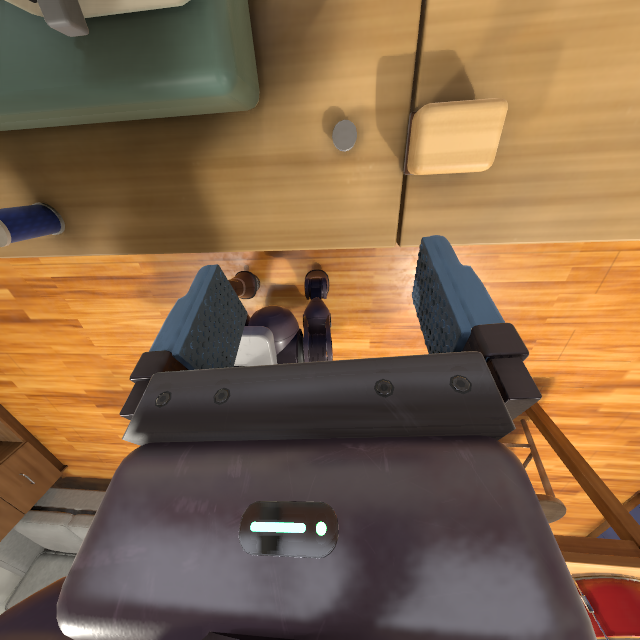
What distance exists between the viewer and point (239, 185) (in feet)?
0.80

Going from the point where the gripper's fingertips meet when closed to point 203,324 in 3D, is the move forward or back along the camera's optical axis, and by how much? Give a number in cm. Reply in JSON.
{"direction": "back", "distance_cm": 2.4}

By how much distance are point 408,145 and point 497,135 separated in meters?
0.06

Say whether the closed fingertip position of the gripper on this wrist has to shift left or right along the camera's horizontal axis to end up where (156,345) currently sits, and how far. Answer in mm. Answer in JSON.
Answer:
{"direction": "left", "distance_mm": 61}

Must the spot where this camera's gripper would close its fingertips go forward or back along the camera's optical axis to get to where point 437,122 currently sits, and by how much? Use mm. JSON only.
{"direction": "forward", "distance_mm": 46}

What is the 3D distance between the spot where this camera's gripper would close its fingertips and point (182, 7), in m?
0.17

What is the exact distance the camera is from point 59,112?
0.18 m

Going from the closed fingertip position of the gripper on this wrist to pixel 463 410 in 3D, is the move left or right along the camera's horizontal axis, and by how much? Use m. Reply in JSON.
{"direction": "right", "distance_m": 0.032}

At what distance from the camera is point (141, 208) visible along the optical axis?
262 millimetres

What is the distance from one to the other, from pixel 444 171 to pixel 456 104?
0.04 metres

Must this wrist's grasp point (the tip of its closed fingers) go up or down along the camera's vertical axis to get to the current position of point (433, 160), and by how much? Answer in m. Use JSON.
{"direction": "up", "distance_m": 0.100}

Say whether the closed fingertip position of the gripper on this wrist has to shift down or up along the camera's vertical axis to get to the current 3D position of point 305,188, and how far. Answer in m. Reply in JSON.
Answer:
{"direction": "up", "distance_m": 0.106}

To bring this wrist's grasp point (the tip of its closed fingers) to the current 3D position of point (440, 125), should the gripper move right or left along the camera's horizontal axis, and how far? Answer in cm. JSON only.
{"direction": "right", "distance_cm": 8.5}

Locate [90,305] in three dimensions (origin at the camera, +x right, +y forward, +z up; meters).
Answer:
(-1.265, 1.371, 0.080)

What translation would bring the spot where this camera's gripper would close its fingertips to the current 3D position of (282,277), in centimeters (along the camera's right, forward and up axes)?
(-18.0, 106.4, 18.4)

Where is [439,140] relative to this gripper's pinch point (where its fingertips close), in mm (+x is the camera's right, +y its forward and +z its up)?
(87, 52, 110)

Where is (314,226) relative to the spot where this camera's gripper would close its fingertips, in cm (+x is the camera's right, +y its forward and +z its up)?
(-0.6, 12.8, 7.6)

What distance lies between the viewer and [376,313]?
4.113 feet

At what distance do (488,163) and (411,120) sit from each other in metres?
0.07

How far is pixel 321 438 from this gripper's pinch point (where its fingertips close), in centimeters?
8.5
